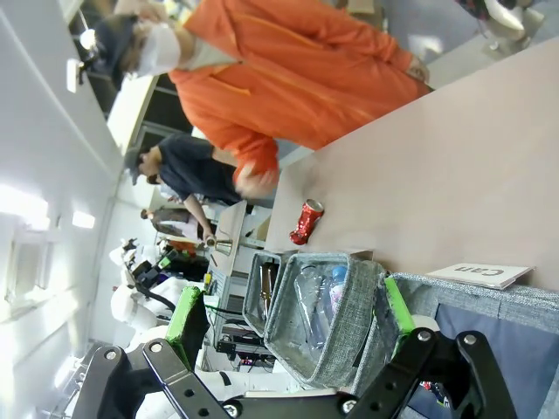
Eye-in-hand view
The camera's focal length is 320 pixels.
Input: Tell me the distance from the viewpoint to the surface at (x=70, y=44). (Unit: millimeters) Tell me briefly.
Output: The surface at (x=70, y=44) has a depth from the camera of 2172 mm.
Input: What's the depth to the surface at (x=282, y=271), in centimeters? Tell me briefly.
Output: The distance from the camera to the surface at (x=282, y=271) is 79.3 cm.
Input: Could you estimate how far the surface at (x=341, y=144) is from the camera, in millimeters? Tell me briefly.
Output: The estimated depth of the surface at (x=341, y=144) from the camera is 816 mm.
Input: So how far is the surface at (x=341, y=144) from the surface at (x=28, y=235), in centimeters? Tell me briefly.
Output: From the surface at (x=341, y=144) to the surface at (x=28, y=235) it is 287.7 cm.
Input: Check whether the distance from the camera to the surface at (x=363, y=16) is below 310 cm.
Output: yes
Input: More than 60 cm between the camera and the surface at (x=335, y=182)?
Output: yes
